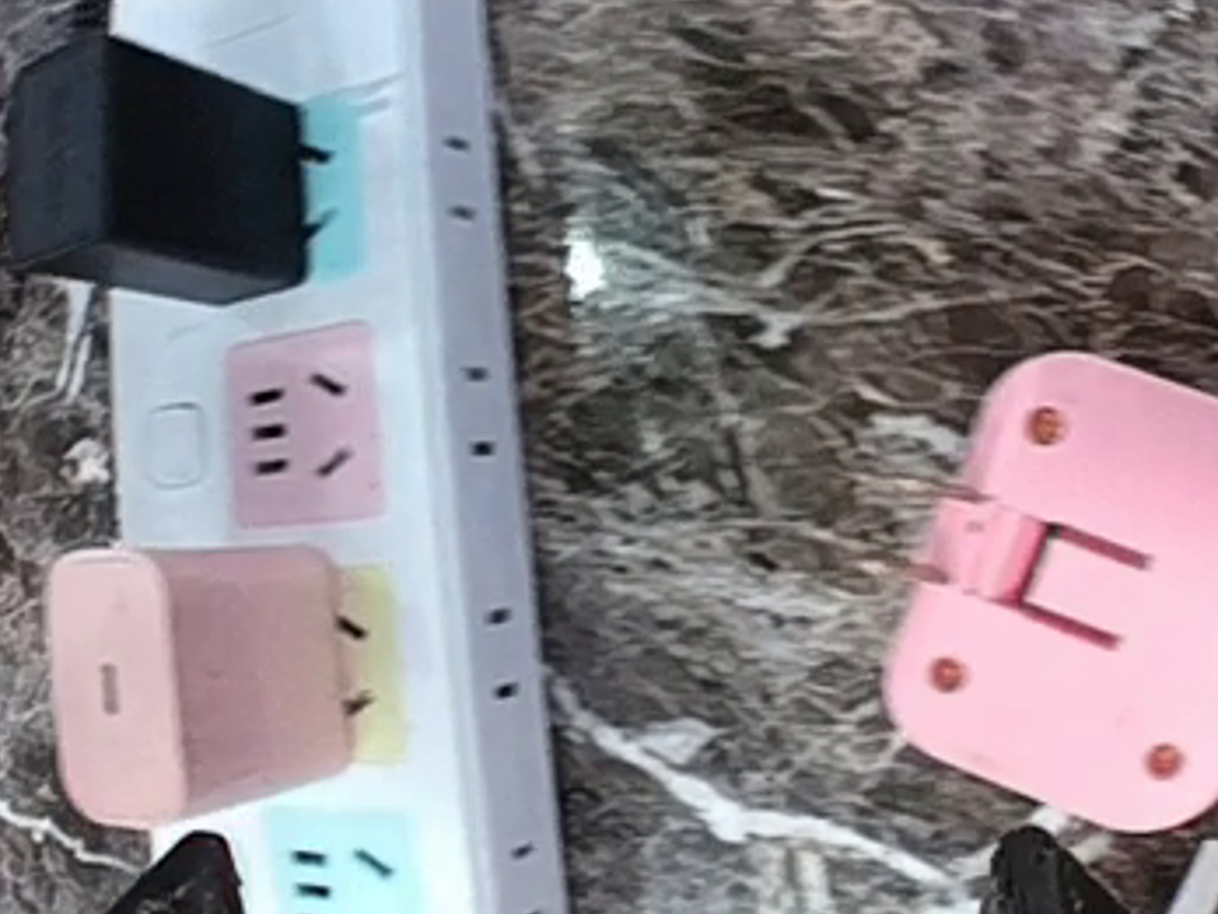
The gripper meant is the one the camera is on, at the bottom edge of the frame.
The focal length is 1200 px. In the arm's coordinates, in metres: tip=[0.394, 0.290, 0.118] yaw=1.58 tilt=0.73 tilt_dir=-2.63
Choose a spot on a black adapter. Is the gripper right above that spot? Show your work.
Black adapter: pixel (155, 180)
Where the gripper would land: (863, 705)
Offset right in the picture: about -0.091 m
Offset up in the picture: about 0.082 m
Picture right, in the arm's axes = (cos(yaw), sin(yaw)) = (cos(1.58), sin(1.58)) = (-0.009, 1.000)
Picture up, in the arm's axes = (-sin(yaw), cos(yaw)) = (-1.000, -0.009)
Move = offset right * picture right + offset up * picture up = -0.091 * (-0.009, 1.000) + 0.082 * (-1.000, -0.009) = (-0.081, -0.092) m
Target = tip + move = (0.394, 0.290) + (-0.081, -0.092) = (0.313, 0.198) m
Length of the move = sqrt((-0.081)^2 + (-0.092)^2) = 0.123 m
Lined up (within 0.02 m)? 0.123 >= 0.02, so no
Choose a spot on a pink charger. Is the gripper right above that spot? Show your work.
Pink charger: pixel (1135, 530)
Where the gripper would land: (863, 705)
Offset right in the picture: about 0.044 m
Offset up in the picture: about 0.028 m
Picture right, in the arm's axes = (cos(yaw), sin(yaw)) = (cos(1.58), sin(1.58)) = (-0.009, 1.000)
Picture up, in the arm's axes = (-sin(yaw), cos(yaw)) = (-1.000, -0.009)
Move = offset right * picture right + offset up * picture up = 0.044 * (-0.009, 1.000) + 0.028 * (-1.000, -0.009) = (-0.028, 0.044) m
Target = tip + move = (0.394, 0.290) + (-0.028, 0.044) = (0.366, 0.334) m
Length of the move = sqrt((-0.028)^2 + 0.044^2) = 0.052 m
Lined up (within 0.02 m)? 0.052 >= 0.02, so no
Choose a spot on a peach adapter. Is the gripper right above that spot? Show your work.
Peach adapter: pixel (194, 656)
Where the gripper would land: (863, 705)
Offset right in the picture: about -0.082 m
Offset up in the picture: about 0.011 m
Picture right, in the arm's axes = (cos(yaw), sin(yaw)) = (cos(1.58), sin(1.58)) = (-0.009, 1.000)
Picture up, in the arm's axes = (-sin(yaw), cos(yaw)) = (-1.000, -0.009)
Move = offset right * picture right + offset up * picture up = -0.082 * (-0.009, 1.000) + 0.011 * (-1.000, -0.009) = (-0.010, -0.082) m
Target = tip + move = (0.394, 0.290) + (-0.010, -0.082) = (0.384, 0.208) m
Length of the move = sqrt((-0.010)^2 + (-0.082)^2) = 0.083 m
Lined up (within 0.02 m)? 0.083 >= 0.02, so no
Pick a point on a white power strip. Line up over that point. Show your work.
White power strip: pixel (334, 411)
Where the gripper would land: (863, 705)
Offset right in the picture: about -0.084 m
Offset up in the picture: about 0.050 m
Picture right, in the arm's axes = (cos(yaw), sin(yaw)) = (cos(1.58), sin(1.58)) = (-0.009, 1.000)
Picture up, in the arm's axes = (-sin(yaw), cos(yaw)) = (-1.000, -0.009)
Move = offset right * picture right + offset up * picture up = -0.084 * (-0.009, 1.000) + 0.050 * (-1.000, -0.009) = (-0.049, -0.084) m
Target = tip + move = (0.394, 0.290) + (-0.049, -0.084) = (0.345, 0.206) m
Length of the move = sqrt((-0.049)^2 + (-0.084)^2) = 0.097 m
Lined up before moving (within 0.02 m)? 0.097 >= 0.02, so no
